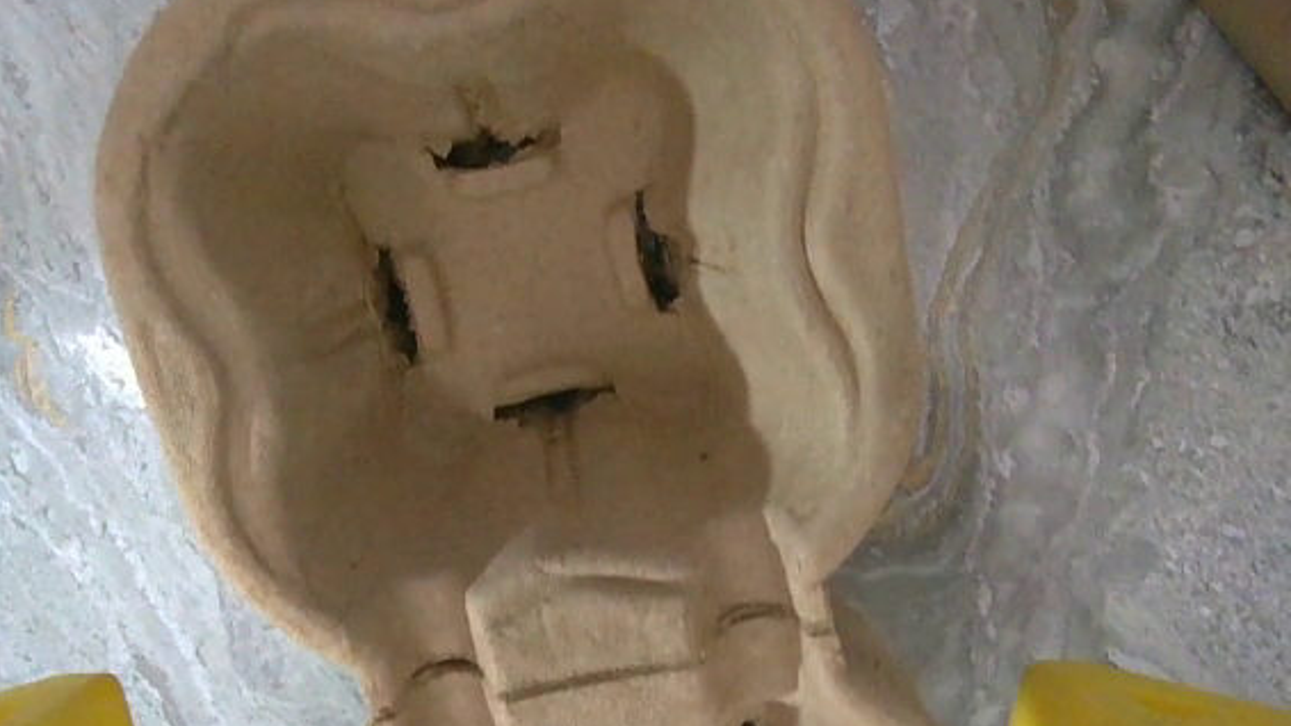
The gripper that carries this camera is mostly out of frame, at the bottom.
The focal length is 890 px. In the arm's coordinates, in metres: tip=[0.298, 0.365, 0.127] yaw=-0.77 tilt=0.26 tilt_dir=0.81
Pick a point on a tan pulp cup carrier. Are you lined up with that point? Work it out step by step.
Tan pulp cup carrier: at (502, 211)
Spot straight below the gripper: (572, 591)
Gap right in the image ≈ -0.011 m
Gap up in the image ≈ 0.051 m
Image right, in the arm's axes = (cos(yaw), sin(yaw)) = (cos(-0.77), sin(-0.77)) = (0.718, -0.696)
Image up, in the arm's axes = (-sin(yaw), cos(yaw)) = (0.696, 0.718)
Move = gap right · image right + gap up · image up = -0.011 · (0.718, -0.696) + 0.051 · (0.696, 0.718) = (0.028, 0.044) m
Target = tip + move = (0.298, 0.365) + (0.028, 0.044) = (0.326, 0.409) m
Distance to move = √(0.028² + 0.044²) = 0.052 m
Lined up (within 0.02 m)? 0.052 ≥ 0.02, so no
